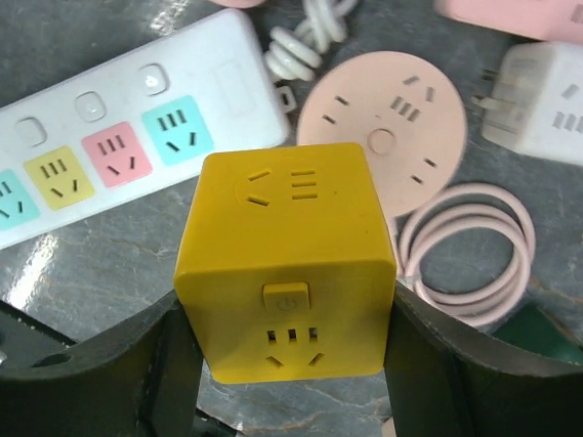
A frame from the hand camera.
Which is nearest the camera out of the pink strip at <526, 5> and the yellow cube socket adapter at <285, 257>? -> The yellow cube socket adapter
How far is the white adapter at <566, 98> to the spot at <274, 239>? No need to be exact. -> 18 centimeters
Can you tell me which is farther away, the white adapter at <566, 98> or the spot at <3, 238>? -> The spot at <3, 238>
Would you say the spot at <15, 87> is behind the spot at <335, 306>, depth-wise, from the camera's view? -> Yes
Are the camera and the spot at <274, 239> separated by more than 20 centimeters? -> No
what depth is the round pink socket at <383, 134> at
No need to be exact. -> 24 centimeters
